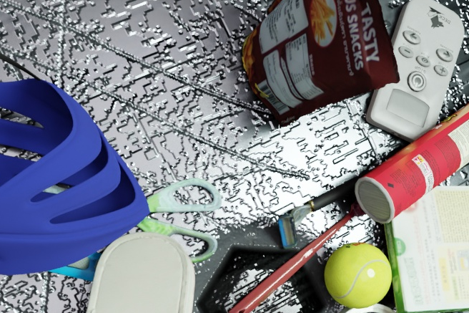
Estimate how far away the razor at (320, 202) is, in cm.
65.9
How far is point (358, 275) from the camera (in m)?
0.607
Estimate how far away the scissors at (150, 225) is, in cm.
59.2
